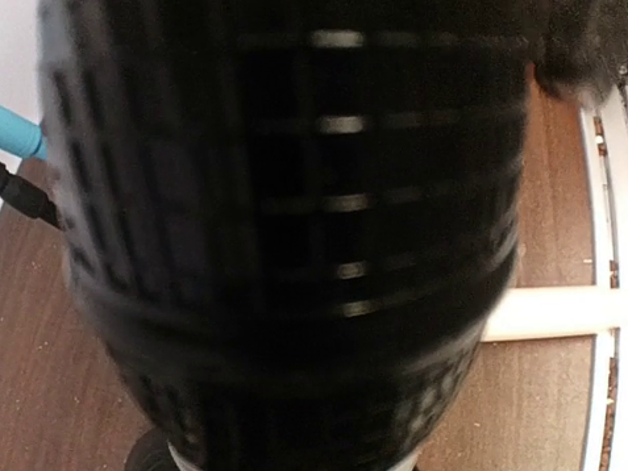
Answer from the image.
[INFO] pixel 17,422 depth value: 37 cm
[INFO] d(pixel 549,428, pixel 59,283): 47 cm
[INFO] camera range to pixel 549,428: 24 cm
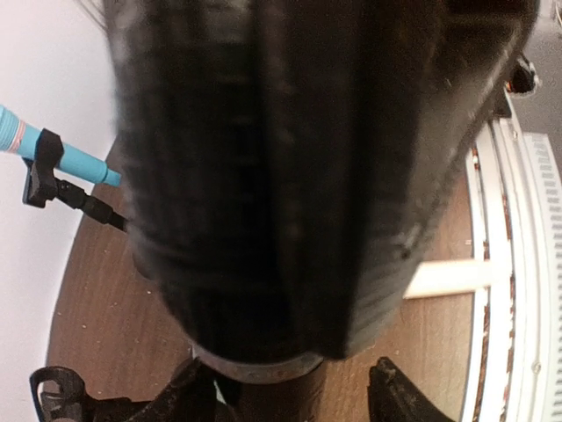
[INFO] pixel 455,217 depth value: 29 cm
[INFO] d(pixel 71,40, pixel 454,249): 85 cm
[INFO] camera range to pixel 118,294: 41 cm
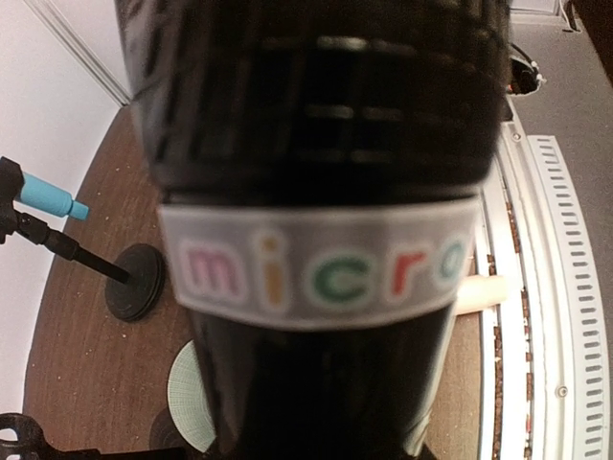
[INFO] pixel 86,318 depth value: 40 cm
[INFO] d(pixel 533,212, pixel 110,335): 53 cm
[INFO] camera range to pixel 571,140: 29 cm
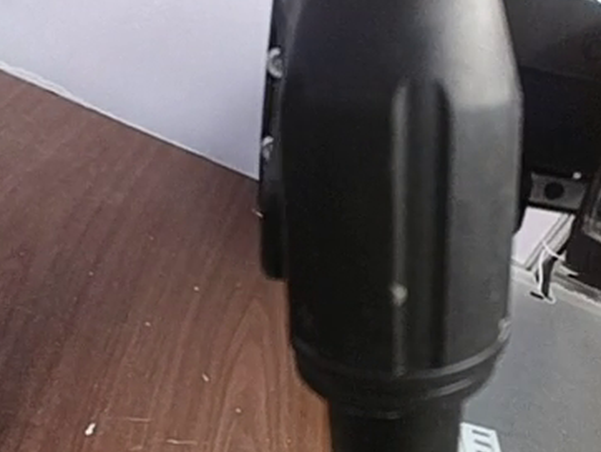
[INFO] pixel 47,384 depth value: 31 cm
[INFO] d(pixel 97,90, pixel 117,266): 31 cm
[INFO] camera range to pixel 148,241: 46 cm
